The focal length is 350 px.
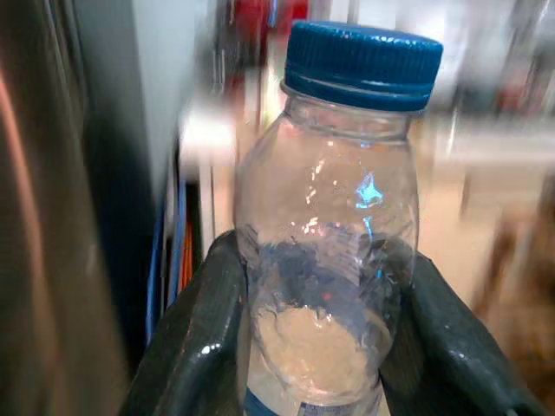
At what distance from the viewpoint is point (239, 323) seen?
0.06 m

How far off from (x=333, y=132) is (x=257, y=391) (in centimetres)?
6.6

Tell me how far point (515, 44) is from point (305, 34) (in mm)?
1018

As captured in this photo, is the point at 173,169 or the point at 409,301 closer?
the point at 409,301

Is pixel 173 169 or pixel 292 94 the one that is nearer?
pixel 292 94

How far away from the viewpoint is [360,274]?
0.07 m

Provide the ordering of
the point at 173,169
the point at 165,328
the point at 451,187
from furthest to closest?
the point at 451,187, the point at 173,169, the point at 165,328

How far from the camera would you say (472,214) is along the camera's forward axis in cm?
70.1

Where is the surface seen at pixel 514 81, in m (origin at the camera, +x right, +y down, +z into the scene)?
(0.564, -0.309, 0.842)

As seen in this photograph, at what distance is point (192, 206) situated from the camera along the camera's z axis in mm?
518

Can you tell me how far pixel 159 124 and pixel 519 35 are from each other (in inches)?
36.13

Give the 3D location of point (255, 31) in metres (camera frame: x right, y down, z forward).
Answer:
(-0.057, -0.406, 0.803)

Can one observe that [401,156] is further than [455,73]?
No

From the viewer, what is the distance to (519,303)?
0.82m

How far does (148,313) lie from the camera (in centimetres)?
42.6

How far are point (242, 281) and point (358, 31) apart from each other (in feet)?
0.17

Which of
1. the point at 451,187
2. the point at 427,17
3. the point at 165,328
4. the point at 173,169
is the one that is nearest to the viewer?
the point at 165,328

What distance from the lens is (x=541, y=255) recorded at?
778 millimetres

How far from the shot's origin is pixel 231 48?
818mm

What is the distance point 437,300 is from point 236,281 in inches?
1.52

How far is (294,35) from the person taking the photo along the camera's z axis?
0.214ft

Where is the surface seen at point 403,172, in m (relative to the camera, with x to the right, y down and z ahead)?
(0.025, -0.007, 0.071)
